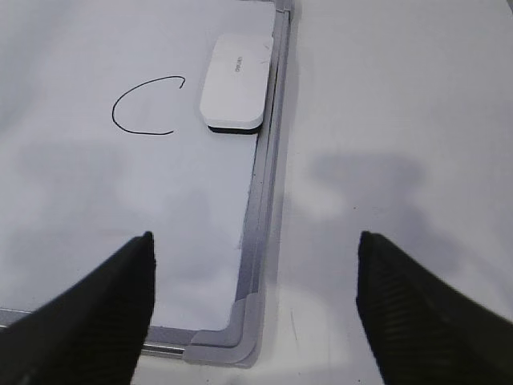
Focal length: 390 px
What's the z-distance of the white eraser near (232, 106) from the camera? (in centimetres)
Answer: About 36.7 centimetres from the camera.
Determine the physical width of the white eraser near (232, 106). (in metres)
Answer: Around 0.061 metres across.
